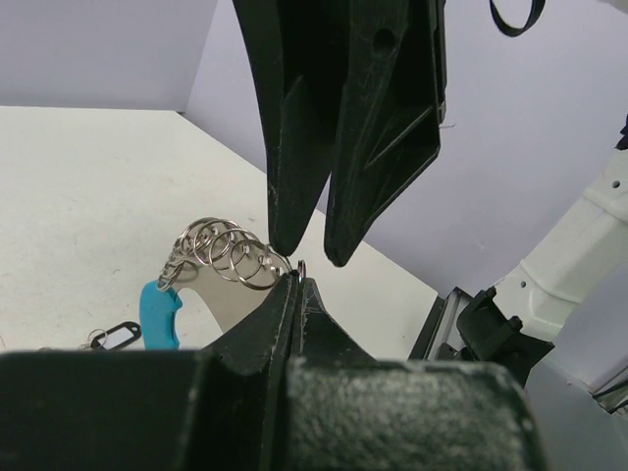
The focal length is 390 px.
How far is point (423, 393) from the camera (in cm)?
3.2
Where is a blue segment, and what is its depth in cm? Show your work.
Position in the image: (159, 314)
Edge pixels: (139, 314), (176, 314)
Span in the image = 176 - 139 = 37 px
Real span ≈ 1.9 cm
Distance = focal length · real span / span in the image = 390 · 1.9 / 37 = 20.0 cm
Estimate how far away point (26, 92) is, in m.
0.612
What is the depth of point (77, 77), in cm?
66.3
